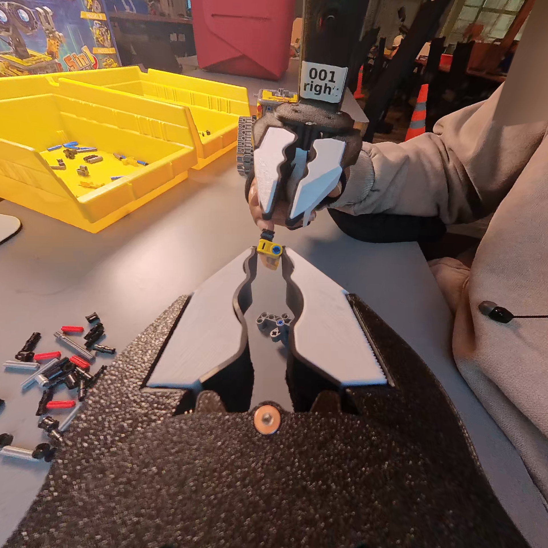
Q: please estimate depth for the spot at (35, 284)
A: 9.0 inches
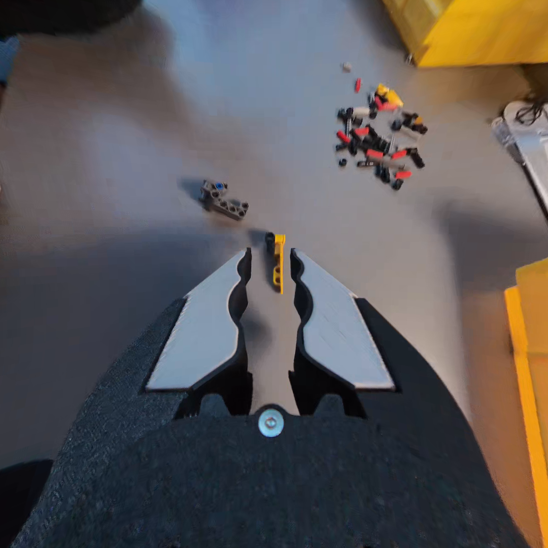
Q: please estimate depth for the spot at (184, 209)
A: 7.6 inches
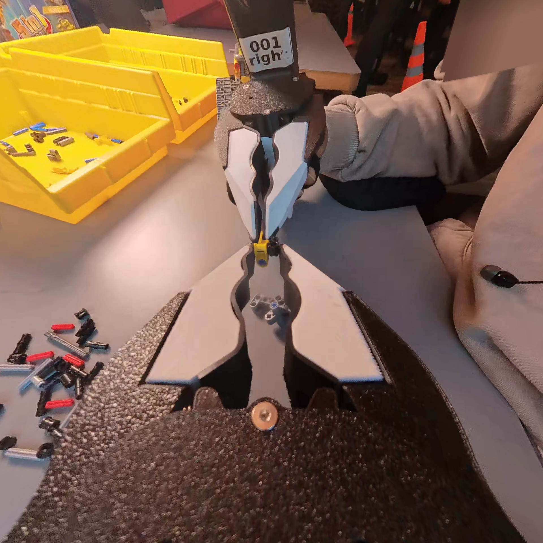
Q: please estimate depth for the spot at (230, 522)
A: 1.5 inches
